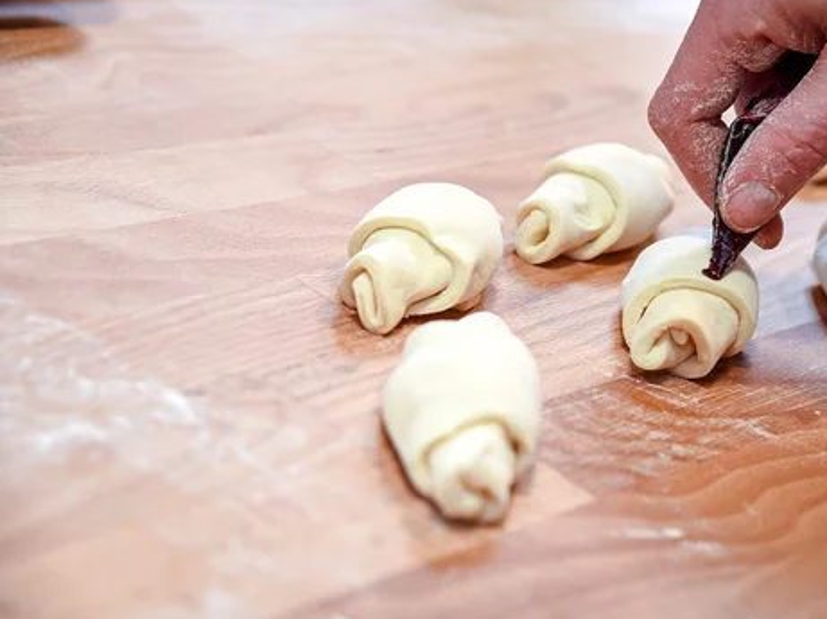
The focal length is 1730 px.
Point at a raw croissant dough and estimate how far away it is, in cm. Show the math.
Position in the image: (465, 413)
Opposite edges: (463, 318), (467, 519)
Span in the image = √((467 - 463)² + (519 - 318)²) = 201 px
Physical span ≈ 6.3 cm
Depth = focal length × physical span / span in the image = 1730 × 6.3 / 201 = 54.2 cm
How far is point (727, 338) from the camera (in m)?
0.625
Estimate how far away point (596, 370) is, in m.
0.625
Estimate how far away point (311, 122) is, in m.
0.797
